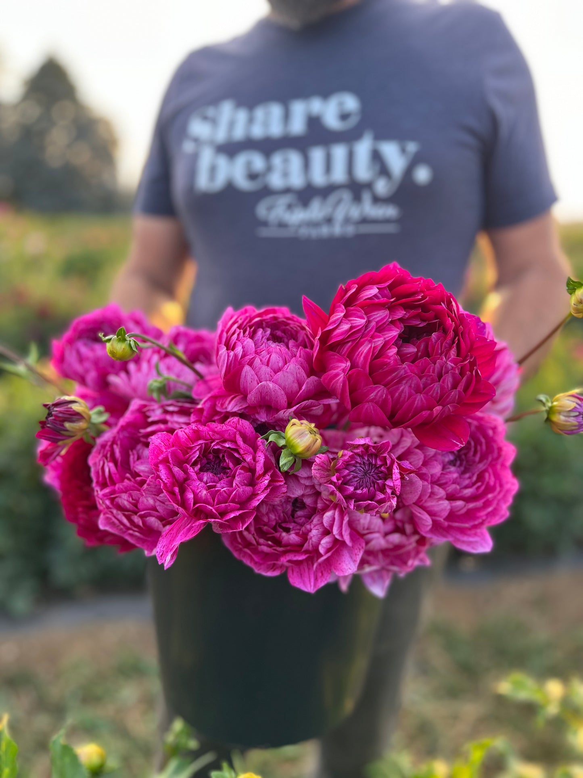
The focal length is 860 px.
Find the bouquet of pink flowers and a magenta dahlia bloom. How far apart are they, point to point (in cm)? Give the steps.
Bouquet of pink flowers: at (290, 431), depth ≈ 75.9 cm
Magenta dahlia bloom: at (403, 356), depth ≈ 77.4 cm
Offset across the image ≈ 12.1 cm
Depth offset = 77.4 - 75.9 = 1.5 cm
Total distance = √(offset across the image² + depth offset²) = √(12.1² + 1.5²) = 12.2 cm
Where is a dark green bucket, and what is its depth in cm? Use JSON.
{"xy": [256, 647], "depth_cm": 91.7}
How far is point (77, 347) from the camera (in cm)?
90.8
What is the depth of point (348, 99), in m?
1.340
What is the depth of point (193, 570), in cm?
88.8
